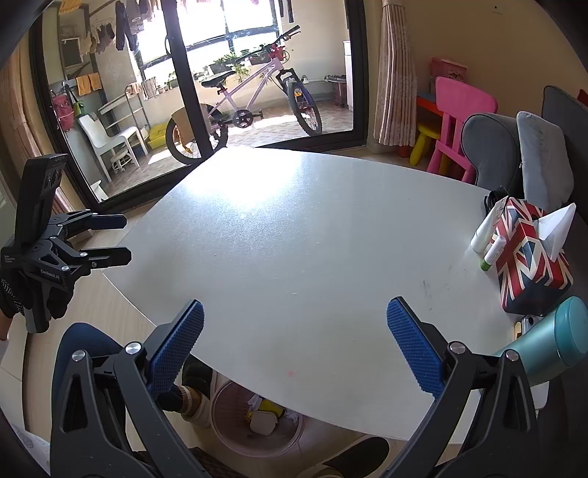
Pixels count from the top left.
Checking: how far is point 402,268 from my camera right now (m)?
0.305 m.
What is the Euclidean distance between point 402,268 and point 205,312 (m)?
0.293 m.
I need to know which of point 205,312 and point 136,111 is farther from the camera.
Point 136,111.
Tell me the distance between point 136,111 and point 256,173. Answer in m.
2.786 m.
